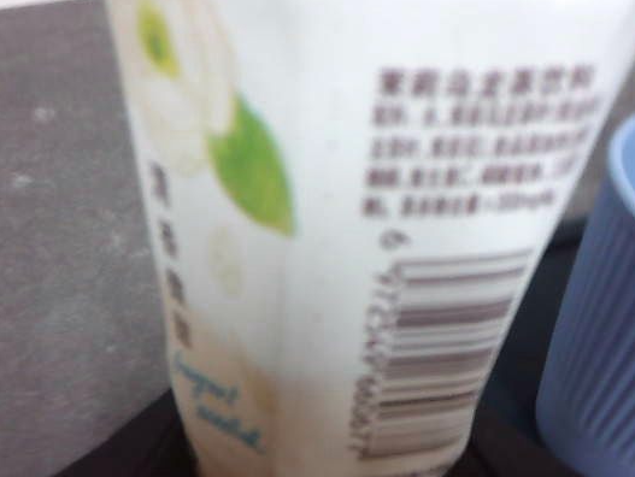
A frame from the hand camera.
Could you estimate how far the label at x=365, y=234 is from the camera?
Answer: 5.5 cm
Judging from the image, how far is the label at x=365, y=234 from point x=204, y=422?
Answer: 4.6 cm
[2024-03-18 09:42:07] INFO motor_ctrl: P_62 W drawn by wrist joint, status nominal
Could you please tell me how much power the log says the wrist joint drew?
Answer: P_62 W
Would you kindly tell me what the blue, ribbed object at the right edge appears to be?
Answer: It appears to be a blue cup with vertical ridges, only partly in view.
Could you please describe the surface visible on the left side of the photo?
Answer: A grey, lightly speckled surface
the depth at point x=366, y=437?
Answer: 7.4 cm
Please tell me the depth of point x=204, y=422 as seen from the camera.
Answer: 8.4 cm
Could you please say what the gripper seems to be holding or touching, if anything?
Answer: Seemingly a drink bottle with a printed label
